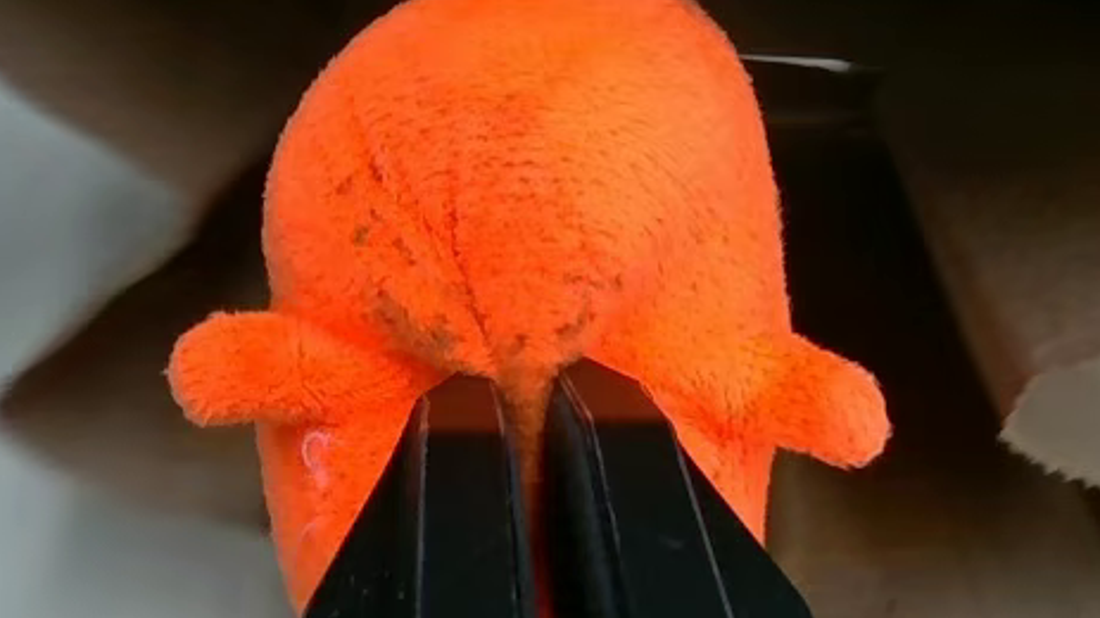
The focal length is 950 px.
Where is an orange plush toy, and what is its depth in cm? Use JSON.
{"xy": [523, 181], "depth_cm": 9.8}
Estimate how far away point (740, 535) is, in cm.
7.0
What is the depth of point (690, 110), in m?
0.106
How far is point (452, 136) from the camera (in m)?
0.108
